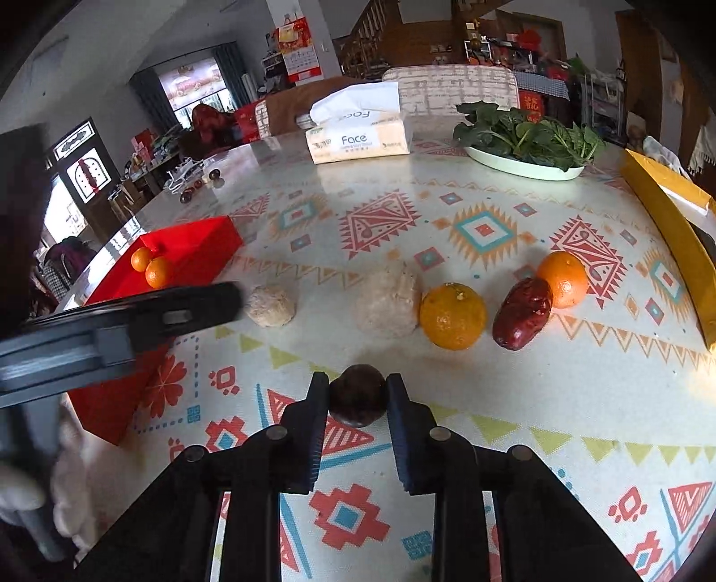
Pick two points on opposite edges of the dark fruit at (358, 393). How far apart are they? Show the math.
Real size ≈ 2.8 cm
Edge pixels: (358, 364), (358, 427)
Apparent size = 427 - 364 = 63 px
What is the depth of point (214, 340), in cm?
18.4
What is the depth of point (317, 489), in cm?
10.6
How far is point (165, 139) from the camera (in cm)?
257.7
